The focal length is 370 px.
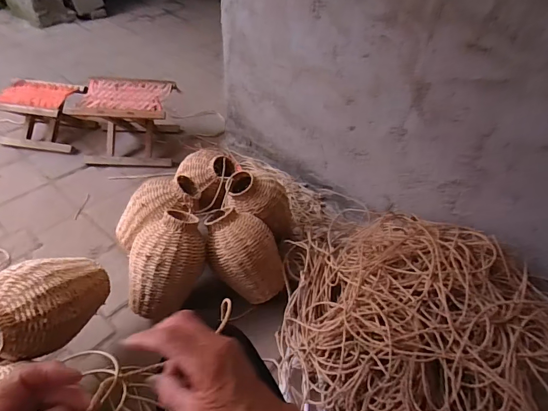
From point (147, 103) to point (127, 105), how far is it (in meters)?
0.076

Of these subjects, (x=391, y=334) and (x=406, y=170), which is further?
(x=406, y=170)

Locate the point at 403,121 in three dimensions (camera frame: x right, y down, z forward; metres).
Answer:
(0.366, -0.236, 1.045)

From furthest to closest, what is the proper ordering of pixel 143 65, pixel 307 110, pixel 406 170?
pixel 143 65 → pixel 307 110 → pixel 406 170

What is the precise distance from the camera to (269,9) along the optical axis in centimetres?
113.8

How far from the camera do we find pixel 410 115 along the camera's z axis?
102.2cm

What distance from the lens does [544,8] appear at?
0.700 meters

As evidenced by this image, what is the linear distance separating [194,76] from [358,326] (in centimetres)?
176.1

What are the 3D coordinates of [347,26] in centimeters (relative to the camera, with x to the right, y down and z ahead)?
(20.0, -48.1, 99.7)

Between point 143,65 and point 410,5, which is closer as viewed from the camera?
point 410,5

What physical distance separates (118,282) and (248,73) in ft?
2.756

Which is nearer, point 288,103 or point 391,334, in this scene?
point 391,334

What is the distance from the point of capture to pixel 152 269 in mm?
853

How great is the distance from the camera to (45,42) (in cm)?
229.3

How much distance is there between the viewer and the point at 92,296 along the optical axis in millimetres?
781

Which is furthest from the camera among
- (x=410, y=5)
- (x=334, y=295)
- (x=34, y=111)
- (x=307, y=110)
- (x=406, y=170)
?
(x=34, y=111)

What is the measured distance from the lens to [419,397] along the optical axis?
0.763m

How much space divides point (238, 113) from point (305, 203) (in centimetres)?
46.0

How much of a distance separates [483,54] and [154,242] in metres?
0.845

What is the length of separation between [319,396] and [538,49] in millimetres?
890

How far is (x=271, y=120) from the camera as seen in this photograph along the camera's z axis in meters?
1.367

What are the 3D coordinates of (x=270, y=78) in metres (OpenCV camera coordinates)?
(-0.011, -0.442, 1.299)

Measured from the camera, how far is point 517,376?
2.330 feet
